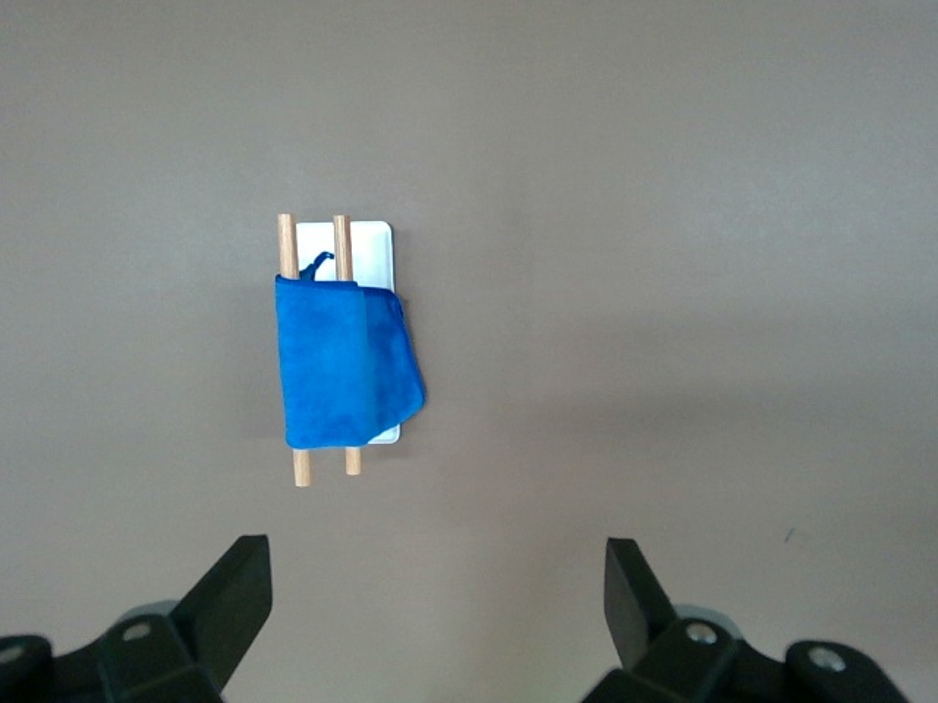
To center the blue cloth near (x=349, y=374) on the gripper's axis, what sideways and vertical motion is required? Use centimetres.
That's 10.3 cm to the left and 1.6 cm up.
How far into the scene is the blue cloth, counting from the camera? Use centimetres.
It's 51.8 cm away.
